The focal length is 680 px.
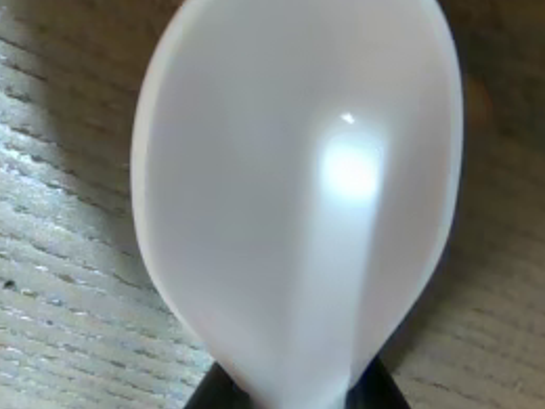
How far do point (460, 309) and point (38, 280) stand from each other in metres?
0.055

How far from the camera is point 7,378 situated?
0.332ft

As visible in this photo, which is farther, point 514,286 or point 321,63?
point 514,286

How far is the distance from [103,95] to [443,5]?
0.036 m

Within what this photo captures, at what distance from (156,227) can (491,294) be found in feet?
0.144

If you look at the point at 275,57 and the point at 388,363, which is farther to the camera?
the point at 388,363

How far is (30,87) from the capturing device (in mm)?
71

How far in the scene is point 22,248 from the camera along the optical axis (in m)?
0.086

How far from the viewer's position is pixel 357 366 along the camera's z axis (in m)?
0.088

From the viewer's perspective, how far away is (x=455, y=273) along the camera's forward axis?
0.086m

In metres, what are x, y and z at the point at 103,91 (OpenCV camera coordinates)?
(-0.018, -0.012, 0.071)

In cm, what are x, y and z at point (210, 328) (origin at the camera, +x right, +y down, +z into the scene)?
(-0.7, 1.5, 8.4)

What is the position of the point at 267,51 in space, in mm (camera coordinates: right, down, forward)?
(0, -15, 65)

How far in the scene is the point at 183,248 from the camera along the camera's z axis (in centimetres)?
7.8

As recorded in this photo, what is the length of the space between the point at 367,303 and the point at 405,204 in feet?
0.049

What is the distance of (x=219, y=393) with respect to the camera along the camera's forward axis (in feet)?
0.267

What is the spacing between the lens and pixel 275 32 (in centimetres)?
6.4

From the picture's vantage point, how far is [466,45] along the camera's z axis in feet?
0.220

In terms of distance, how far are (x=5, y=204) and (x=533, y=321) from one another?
0.069m

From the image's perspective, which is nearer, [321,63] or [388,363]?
[321,63]
